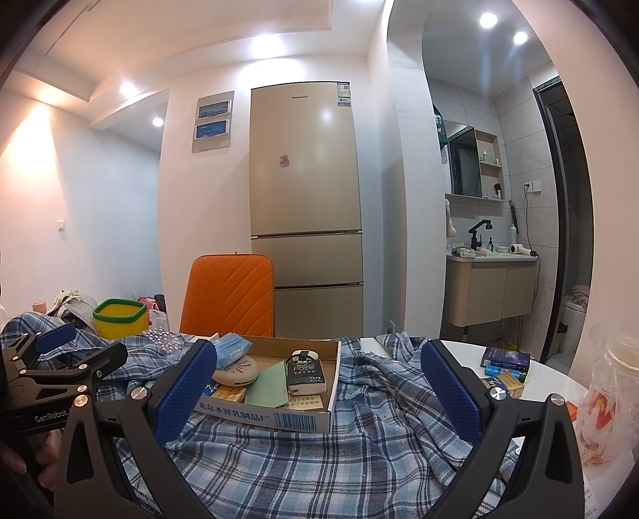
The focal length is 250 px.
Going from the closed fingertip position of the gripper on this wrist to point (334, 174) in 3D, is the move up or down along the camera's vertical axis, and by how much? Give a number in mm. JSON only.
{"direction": "up", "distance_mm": 477}

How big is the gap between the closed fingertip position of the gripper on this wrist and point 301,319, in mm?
1065

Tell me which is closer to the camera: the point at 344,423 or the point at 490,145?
the point at 344,423

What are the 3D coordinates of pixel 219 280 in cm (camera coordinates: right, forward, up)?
(-32.4, 75.2, -3.6)

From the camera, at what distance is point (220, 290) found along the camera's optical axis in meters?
0.747

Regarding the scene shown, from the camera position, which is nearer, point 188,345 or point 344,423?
point 344,423

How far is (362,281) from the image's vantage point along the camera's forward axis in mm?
1153

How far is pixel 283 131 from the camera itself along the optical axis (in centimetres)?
104.3

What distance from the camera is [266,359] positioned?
42.3cm

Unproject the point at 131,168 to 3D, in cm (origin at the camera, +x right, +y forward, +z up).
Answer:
(-251.1, 235.3, 134.6)

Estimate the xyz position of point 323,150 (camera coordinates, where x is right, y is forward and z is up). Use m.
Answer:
(0.021, 1.061, 0.559)

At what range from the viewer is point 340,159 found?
106.9cm

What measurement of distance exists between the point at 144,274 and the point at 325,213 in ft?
9.834

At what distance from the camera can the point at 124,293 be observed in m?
2.446

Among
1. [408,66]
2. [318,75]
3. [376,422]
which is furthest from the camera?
[318,75]

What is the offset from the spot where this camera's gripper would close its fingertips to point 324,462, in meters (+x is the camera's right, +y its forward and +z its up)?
(0.004, 0.069, -0.167)

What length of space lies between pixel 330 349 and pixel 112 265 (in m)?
3.157

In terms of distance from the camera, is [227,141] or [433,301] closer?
[433,301]

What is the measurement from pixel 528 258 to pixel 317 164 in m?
1.460

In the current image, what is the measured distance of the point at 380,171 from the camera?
1.570 meters

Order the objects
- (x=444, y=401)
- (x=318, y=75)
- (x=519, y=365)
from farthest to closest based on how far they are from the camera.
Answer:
(x=318, y=75) → (x=519, y=365) → (x=444, y=401)

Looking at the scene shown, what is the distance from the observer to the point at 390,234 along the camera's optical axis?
58.31 inches

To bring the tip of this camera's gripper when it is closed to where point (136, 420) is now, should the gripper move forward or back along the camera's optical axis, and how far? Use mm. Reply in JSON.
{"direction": "back", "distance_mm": 81}

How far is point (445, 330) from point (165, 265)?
7.247ft

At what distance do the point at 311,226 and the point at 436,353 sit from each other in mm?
1047

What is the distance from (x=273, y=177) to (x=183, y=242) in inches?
39.22

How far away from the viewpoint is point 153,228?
289.8cm
